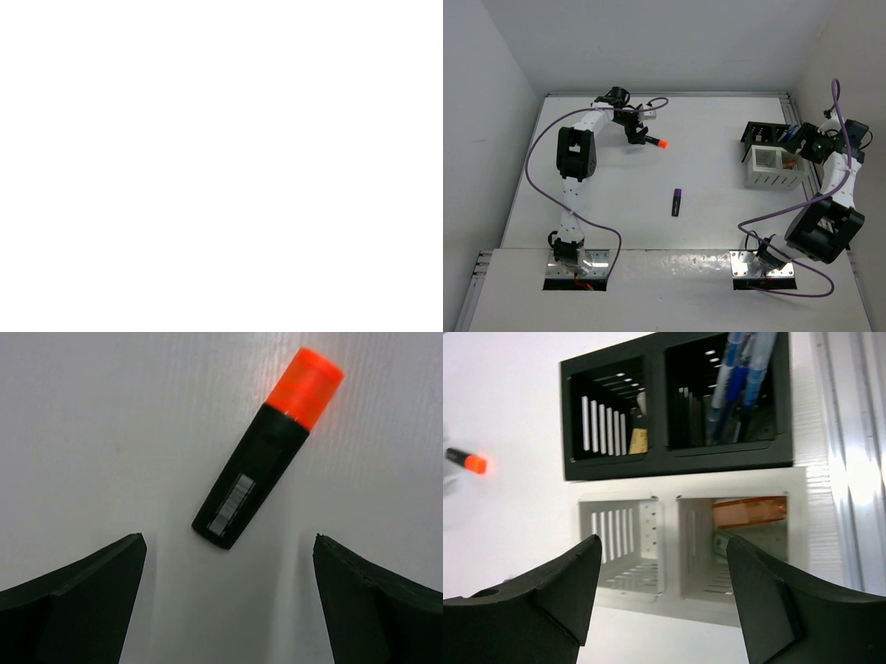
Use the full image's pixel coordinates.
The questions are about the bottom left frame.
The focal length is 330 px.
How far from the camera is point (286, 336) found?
168 millimetres

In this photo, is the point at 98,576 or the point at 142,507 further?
the point at 142,507

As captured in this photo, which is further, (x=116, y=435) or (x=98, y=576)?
(x=116, y=435)

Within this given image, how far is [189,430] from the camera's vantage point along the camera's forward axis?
176mm

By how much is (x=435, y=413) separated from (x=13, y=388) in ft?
0.732

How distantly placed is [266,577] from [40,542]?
0.126 meters

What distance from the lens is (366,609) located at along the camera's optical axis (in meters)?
0.086

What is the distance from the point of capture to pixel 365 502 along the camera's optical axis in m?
0.170

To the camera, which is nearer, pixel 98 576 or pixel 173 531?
pixel 98 576

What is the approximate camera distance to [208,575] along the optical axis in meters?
0.181

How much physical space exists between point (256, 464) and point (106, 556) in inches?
3.15

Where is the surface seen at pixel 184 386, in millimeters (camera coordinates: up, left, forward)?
(58, 19, 174)

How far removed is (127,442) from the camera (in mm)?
179

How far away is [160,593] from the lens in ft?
0.604

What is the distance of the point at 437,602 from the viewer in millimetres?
72

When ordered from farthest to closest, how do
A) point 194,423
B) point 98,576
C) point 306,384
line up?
1. point 194,423
2. point 306,384
3. point 98,576

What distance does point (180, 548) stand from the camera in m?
0.181

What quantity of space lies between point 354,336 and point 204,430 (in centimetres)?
9.0

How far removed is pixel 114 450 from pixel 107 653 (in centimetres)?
10.5

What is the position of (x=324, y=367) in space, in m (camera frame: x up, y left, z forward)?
(0.061, -0.048, 0.153)

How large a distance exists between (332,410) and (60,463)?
0.485ft

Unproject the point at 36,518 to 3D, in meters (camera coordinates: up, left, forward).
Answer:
(-0.011, 0.102, 0.188)

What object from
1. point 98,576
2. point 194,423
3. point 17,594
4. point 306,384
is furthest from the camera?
point 194,423
